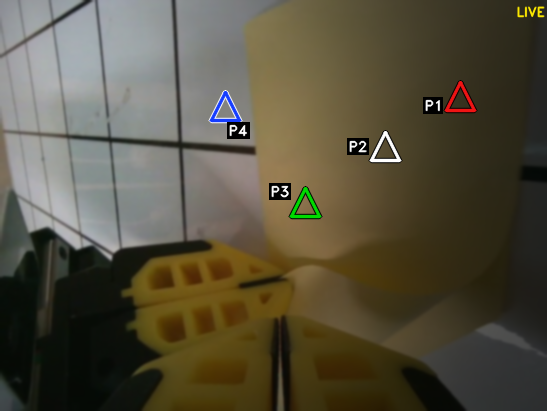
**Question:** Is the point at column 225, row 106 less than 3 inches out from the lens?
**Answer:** no

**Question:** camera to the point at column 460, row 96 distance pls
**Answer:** Depth: 3.8 inches.

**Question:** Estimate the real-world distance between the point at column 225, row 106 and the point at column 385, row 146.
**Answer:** About 3.3 inches, straight-line.

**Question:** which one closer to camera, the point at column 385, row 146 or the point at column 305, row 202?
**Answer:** The point at column 385, row 146 is closer.

